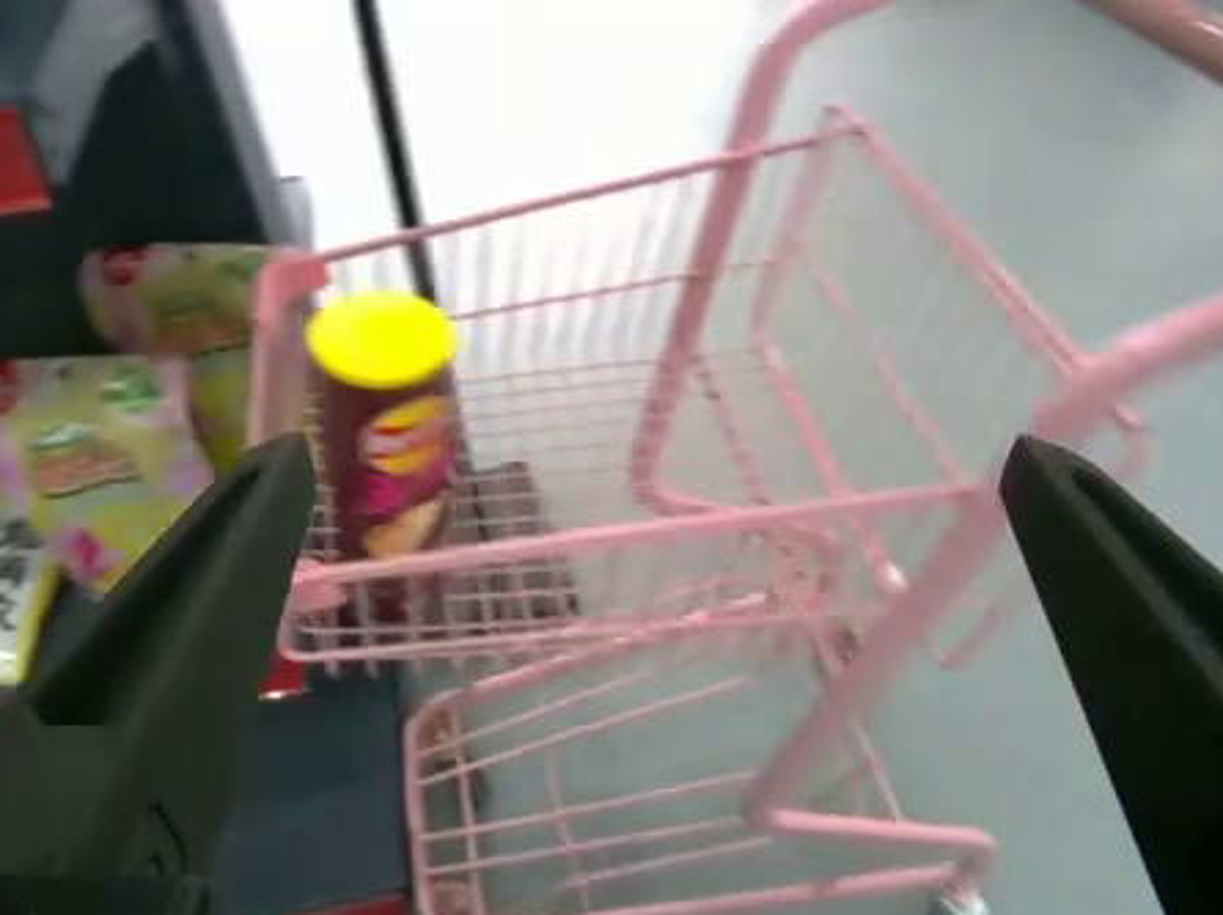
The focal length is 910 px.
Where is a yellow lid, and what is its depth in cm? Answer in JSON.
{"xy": [383, 342], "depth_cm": 43.6}
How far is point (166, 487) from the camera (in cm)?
63.5
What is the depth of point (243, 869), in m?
0.958
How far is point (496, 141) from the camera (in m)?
2.252
